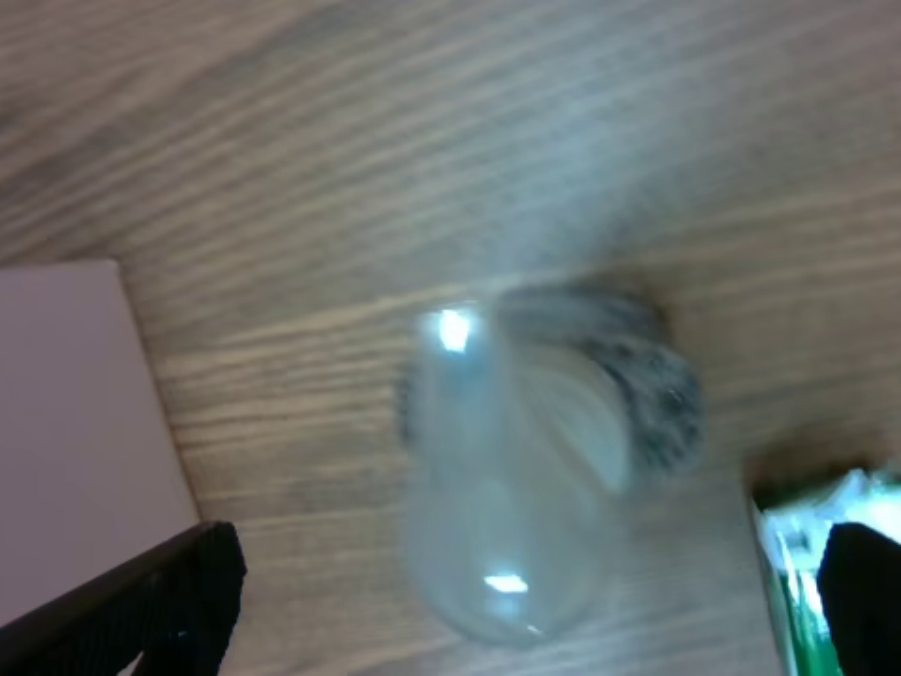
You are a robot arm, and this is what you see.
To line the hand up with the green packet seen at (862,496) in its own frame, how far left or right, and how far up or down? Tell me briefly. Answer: Move 12.6 cm to the right and 7.7 cm down.
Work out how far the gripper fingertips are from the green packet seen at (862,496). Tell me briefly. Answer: Something like 18.3 cm.
